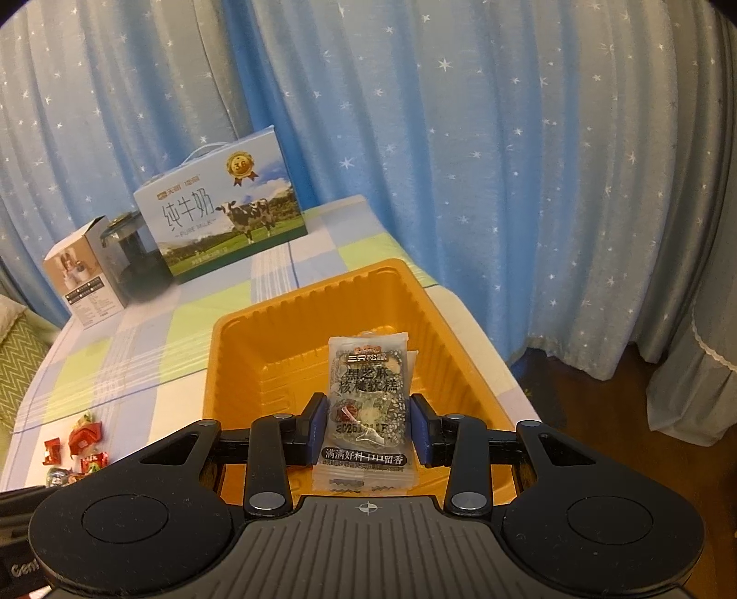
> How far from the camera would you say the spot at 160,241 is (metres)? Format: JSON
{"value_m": 0.538}
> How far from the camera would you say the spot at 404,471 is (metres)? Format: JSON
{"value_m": 0.123}
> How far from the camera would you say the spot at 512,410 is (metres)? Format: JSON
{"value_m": 0.268}
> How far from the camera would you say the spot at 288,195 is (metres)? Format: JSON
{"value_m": 0.562}
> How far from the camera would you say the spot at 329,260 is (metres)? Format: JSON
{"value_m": 0.523}
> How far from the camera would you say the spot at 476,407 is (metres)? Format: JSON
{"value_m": 0.219}
